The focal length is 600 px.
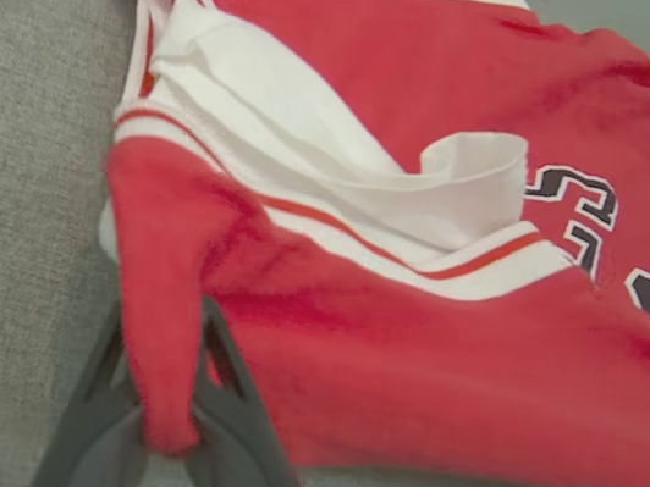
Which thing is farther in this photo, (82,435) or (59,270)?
(59,270)

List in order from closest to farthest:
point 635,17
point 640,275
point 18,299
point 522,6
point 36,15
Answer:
point 18,299 → point 36,15 → point 640,275 → point 522,6 → point 635,17

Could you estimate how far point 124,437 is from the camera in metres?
0.069

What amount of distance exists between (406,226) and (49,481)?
143mm

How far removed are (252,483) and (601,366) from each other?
0.573 ft

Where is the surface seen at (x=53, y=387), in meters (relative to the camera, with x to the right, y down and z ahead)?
(-0.062, 0.034, 0.128)

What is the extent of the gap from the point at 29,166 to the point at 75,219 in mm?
18

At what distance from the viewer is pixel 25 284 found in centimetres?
13.2

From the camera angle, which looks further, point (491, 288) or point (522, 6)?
point (522, 6)

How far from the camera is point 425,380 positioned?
0.163m

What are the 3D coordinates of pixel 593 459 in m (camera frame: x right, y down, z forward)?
(0.075, 0.063, 0.196)

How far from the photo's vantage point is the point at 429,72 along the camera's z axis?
9.81 inches

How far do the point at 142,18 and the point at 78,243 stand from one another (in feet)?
0.255

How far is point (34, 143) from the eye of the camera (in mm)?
147

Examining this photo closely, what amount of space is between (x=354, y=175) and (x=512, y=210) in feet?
0.174

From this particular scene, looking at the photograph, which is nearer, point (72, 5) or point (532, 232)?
point (72, 5)

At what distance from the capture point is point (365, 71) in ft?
0.761

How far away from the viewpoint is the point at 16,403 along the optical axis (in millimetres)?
122

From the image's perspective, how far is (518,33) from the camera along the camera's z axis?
0.971 ft

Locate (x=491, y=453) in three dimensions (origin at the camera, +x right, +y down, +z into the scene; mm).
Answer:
(43, 57, 176)

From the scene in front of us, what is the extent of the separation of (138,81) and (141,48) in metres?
0.012

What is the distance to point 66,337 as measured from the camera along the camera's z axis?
0.133 meters

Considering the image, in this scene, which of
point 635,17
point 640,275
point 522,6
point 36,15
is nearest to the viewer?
point 36,15
